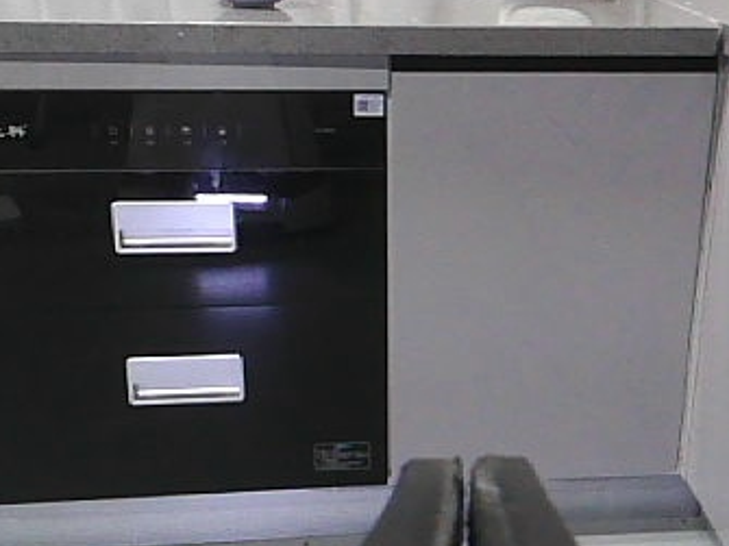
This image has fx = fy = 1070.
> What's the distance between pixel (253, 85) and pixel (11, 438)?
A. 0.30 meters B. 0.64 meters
B.
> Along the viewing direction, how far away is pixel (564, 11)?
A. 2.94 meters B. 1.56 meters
B.
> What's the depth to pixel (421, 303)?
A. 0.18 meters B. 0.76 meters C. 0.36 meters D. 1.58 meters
D.
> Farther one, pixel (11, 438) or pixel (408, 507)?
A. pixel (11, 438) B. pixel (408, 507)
A.
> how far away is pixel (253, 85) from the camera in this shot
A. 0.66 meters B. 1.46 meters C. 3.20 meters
B.
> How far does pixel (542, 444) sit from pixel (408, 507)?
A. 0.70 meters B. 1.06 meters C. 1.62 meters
C.
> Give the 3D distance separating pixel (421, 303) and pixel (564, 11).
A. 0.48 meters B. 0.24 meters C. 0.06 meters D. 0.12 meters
A.
